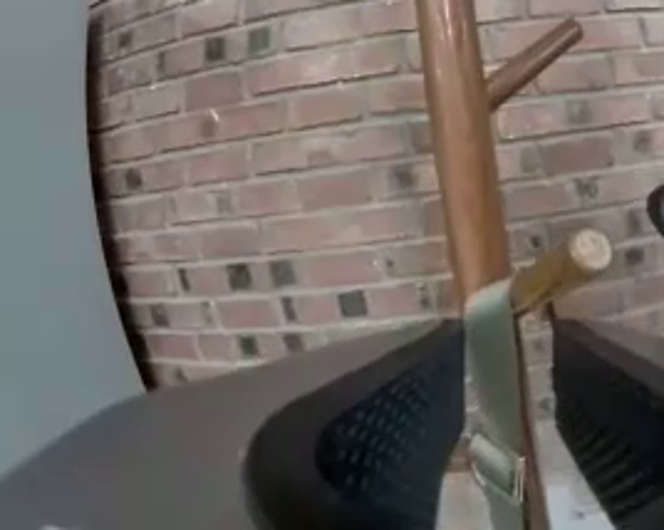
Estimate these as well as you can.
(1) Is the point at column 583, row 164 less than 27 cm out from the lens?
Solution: No
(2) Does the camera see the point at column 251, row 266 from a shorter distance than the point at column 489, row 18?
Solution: No
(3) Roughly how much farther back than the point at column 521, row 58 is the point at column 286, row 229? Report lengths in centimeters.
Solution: 43.5 cm more distance.
